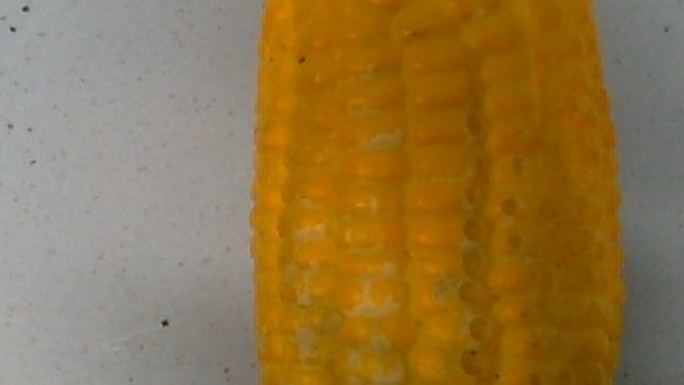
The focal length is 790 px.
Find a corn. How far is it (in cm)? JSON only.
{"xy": [439, 255], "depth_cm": 7.9}
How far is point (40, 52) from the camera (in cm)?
12.5
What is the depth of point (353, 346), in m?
0.08
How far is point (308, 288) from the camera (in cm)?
8.3
